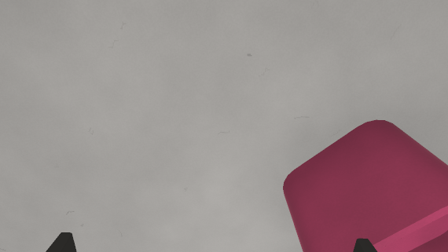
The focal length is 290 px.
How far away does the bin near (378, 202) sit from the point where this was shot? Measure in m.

~0.124 m

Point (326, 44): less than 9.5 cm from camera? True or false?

false

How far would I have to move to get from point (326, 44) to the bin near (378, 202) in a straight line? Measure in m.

~0.077 m

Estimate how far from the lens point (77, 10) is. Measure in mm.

~136 mm

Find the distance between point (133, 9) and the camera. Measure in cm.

~13.7 cm

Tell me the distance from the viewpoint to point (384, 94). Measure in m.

~0.159 m

